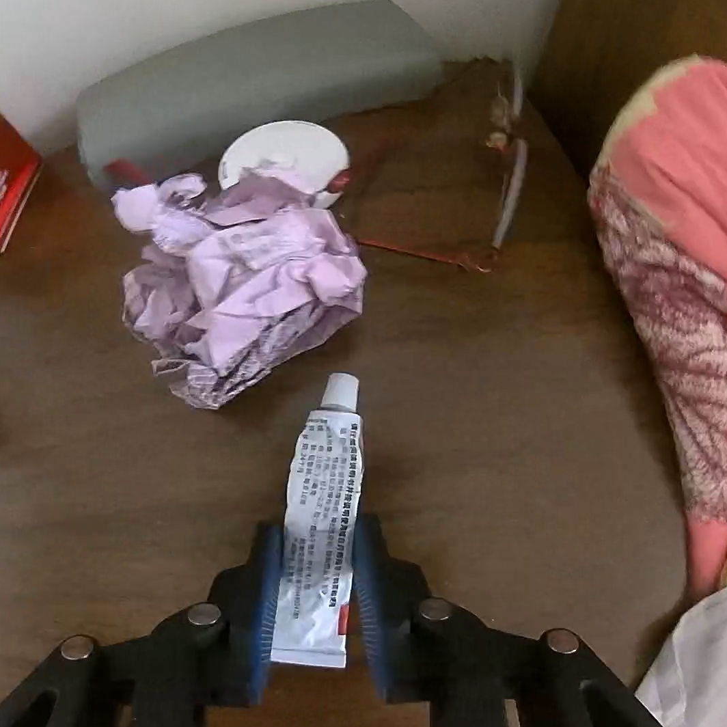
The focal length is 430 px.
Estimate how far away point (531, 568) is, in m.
0.122
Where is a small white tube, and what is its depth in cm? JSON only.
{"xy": [326, 469], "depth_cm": 12.1}
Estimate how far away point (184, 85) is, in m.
0.125
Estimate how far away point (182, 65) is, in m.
0.126
